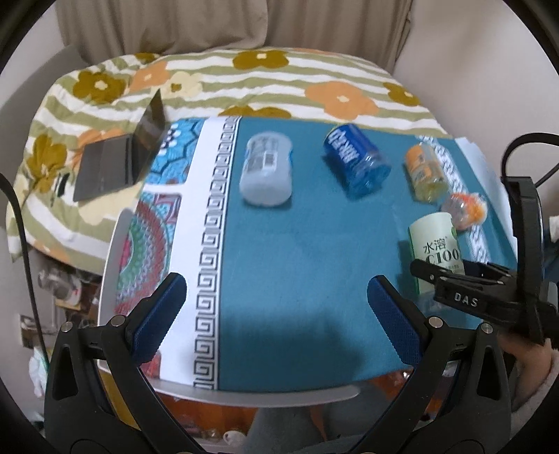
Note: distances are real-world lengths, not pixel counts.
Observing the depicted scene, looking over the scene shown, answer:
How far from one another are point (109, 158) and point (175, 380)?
663 millimetres

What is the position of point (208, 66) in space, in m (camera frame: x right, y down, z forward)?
(-0.317, -0.668, 0.779)

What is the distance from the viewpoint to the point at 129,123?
618 mm

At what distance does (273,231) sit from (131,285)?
181 millimetres

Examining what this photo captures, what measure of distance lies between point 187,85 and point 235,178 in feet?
2.428

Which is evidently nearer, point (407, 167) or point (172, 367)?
point (172, 367)

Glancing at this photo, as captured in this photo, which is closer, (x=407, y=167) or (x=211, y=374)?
(x=211, y=374)

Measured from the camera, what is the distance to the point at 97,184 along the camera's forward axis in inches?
17.70

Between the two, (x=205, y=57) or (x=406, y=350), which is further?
(x=205, y=57)

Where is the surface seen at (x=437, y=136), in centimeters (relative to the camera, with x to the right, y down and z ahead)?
(59.1, -28.7, 60.2)

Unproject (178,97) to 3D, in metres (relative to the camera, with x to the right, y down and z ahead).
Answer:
(-0.383, -0.444, 0.679)

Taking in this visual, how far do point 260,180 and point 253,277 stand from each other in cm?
10.3

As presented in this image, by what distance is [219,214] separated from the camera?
0.254 m

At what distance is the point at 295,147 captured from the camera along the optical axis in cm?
31.7

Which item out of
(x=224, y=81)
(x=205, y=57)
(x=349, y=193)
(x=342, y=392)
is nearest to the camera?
(x=342, y=392)

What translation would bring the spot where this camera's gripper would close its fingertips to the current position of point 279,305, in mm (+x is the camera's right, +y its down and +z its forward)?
(1, 60, 79)

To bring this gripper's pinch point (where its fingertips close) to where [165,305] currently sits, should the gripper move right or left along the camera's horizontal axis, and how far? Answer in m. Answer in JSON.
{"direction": "left", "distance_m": 0.051}

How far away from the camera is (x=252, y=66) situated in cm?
78.1

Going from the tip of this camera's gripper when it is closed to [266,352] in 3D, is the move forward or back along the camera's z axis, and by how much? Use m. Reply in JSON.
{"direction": "forward", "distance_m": 0.053}

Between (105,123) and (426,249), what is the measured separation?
3.346 feet

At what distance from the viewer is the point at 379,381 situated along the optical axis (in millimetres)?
164

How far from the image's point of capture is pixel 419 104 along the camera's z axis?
75.0cm

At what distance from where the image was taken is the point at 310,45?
104.1cm

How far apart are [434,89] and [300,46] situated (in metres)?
0.837

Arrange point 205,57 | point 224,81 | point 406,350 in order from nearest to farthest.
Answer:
1. point 406,350
2. point 224,81
3. point 205,57

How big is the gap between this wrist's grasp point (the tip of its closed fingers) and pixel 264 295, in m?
0.098

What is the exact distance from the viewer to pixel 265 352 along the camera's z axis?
0.183m
